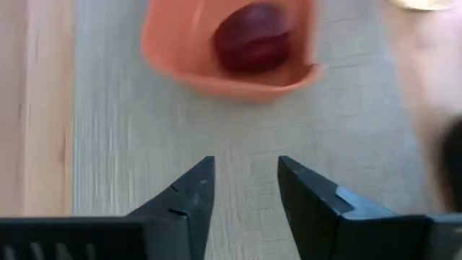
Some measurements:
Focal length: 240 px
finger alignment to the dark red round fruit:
right by 1.0cm / up by 6.0cm
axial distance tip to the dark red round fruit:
13.2cm
